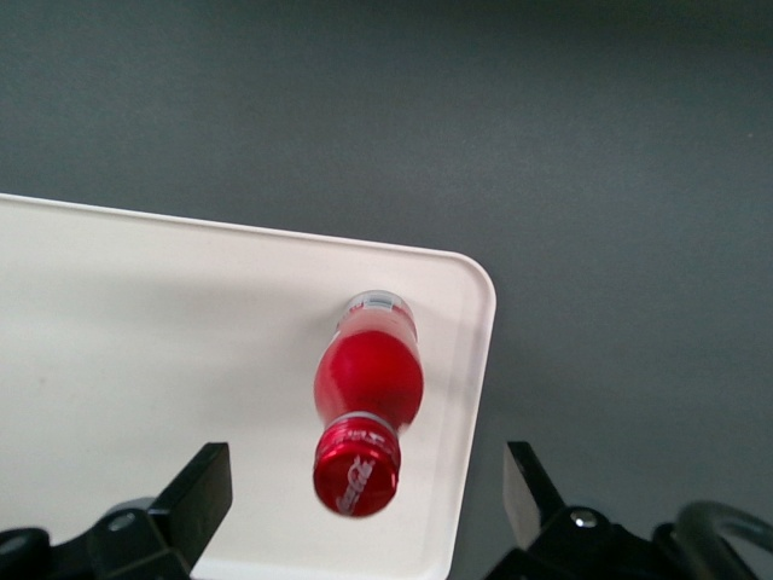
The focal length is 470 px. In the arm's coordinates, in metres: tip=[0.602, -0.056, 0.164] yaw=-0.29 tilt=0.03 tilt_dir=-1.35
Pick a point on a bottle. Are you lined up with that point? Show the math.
Bottle: at (365, 384)
Where the gripper would land: (363, 450)
Offset right in the picture ≈ 0.000 m
Offset up in the picture ≈ 0.014 m
Picture right, in the arm's axes = (cos(yaw), sin(yaw)) = (cos(-0.29), sin(-0.29)) = (0.958, -0.286)
Picture up, in the arm's axes = (-sin(yaw), cos(yaw)) = (0.286, 0.958)
Move = offset right · picture right + offset up · picture up = 0.000 · (0.958, -0.286) + 0.014 · (0.286, 0.958) = (0.004, 0.013) m
Target = tip + move = (0.602, -0.056) + (0.004, 0.013) = (0.606, -0.043) m
Distance to move = √(0.004² + 0.013²) = 0.014 m
Lined up (within 0.02 m)? 0.014 < 0.02, so yes
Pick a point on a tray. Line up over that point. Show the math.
Tray: at (145, 314)
Where the gripper would land: (363, 450)
Offset right in the picture ≈ -0.159 m
Offset up in the picture ≈ 0.013 m
Picture right, in the arm's axes = (cos(yaw), sin(yaw)) = (cos(-0.29), sin(-0.29)) = (0.958, -0.286)
Picture up, in the arm's axes = (-sin(yaw), cos(yaw)) = (0.286, 0.958)
Move = offset right · picture right + offset up · picture up = -0.159 · (0.958, -0.286) + 0.013 · (0.286, 0.958) = (-0.149, 0.058) m
Target = tip + move = (0.602, -0.056) + (-0.149, 0.058) = (0.453, 0.002) m
Distance to move = √((-0.149)² + 0.058²) = 0.160 m
Lined up before moving (within 0.02 m)? 0.160 ≥ 0.02, so no
